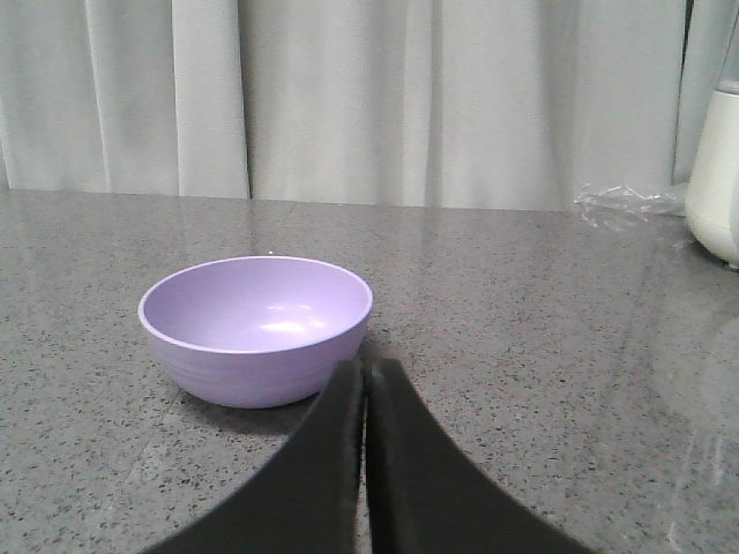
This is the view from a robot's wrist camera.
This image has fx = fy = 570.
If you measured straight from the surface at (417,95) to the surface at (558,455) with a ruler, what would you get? 0.534 metres
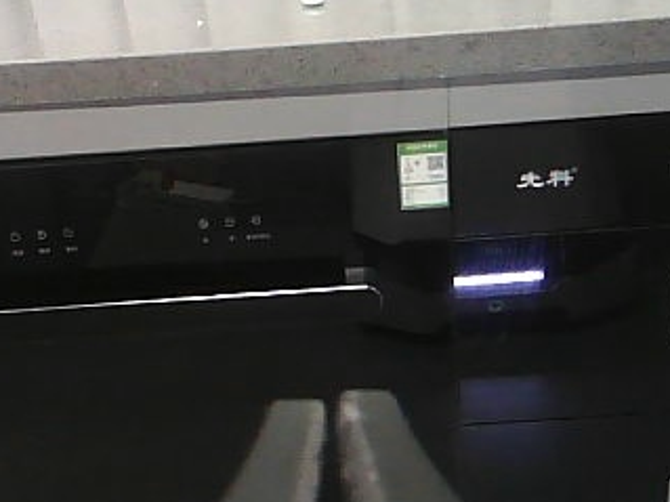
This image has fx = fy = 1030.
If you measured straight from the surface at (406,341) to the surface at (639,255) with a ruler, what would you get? 0.231 metres
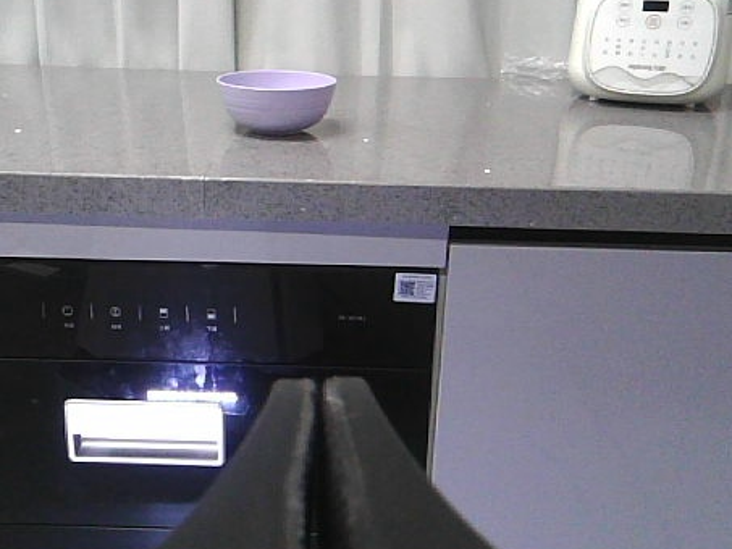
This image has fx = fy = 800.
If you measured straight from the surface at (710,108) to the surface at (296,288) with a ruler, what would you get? 0.650 metres
